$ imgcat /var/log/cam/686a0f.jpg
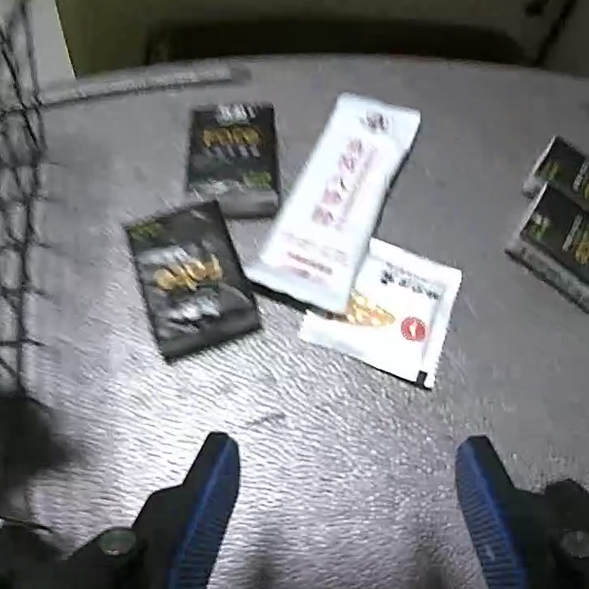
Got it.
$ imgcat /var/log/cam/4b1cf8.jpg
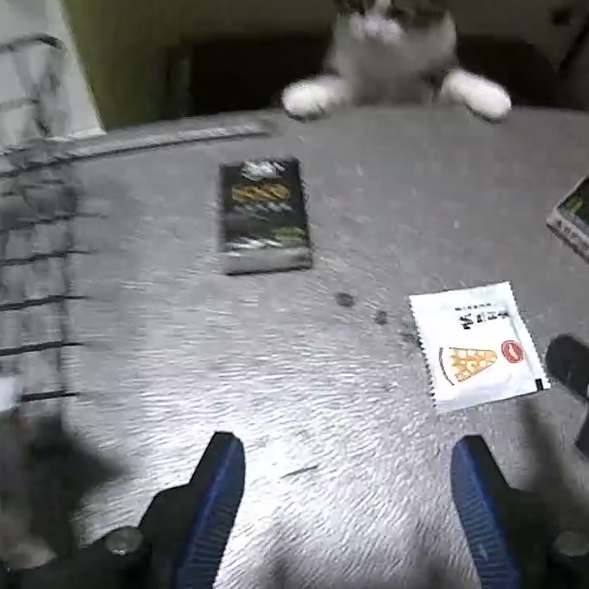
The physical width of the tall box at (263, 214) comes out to 4.5 cm.
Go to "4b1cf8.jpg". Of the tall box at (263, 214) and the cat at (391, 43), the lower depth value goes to the tall box.
